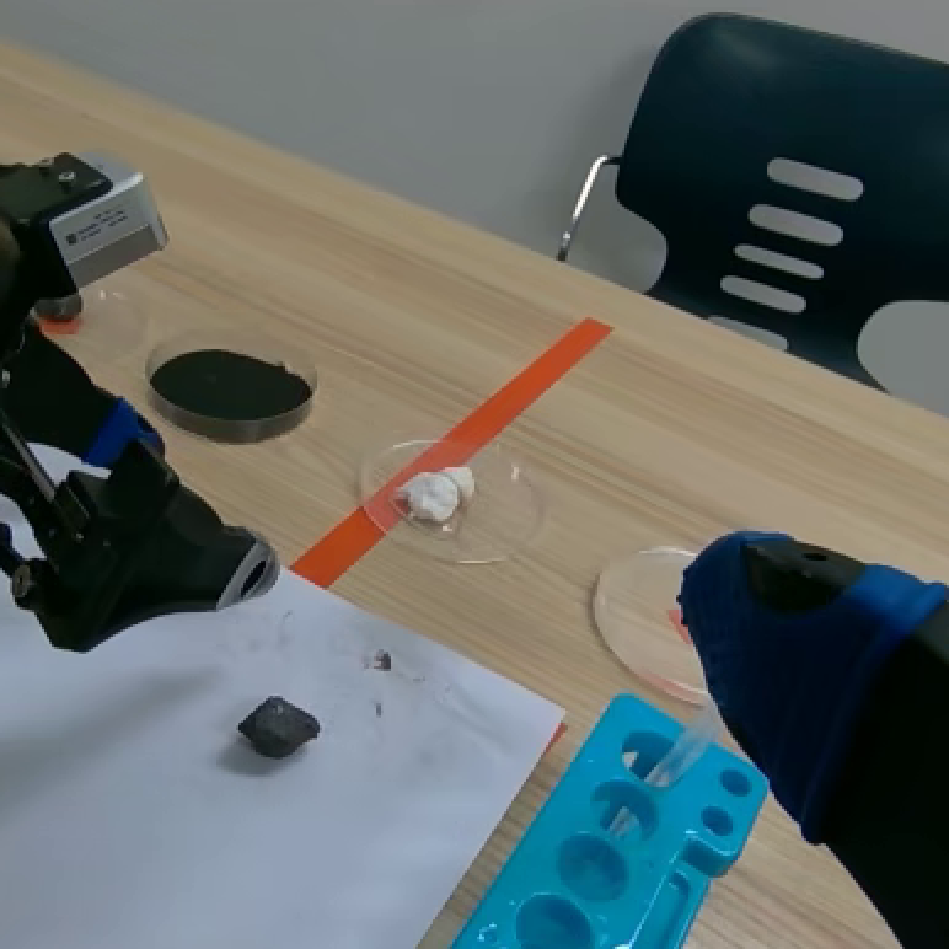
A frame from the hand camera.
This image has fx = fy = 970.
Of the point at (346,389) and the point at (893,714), the point at (346,389) is lower.
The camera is 292 millimeters above the table.
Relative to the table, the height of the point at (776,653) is 226 millimeters.
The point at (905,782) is 229 millimeters above the table.
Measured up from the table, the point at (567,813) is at 54 millimeters.
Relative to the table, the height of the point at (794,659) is 227 millimeters.
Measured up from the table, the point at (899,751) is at 231 millimeters.
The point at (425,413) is 0 millimeters above the table.
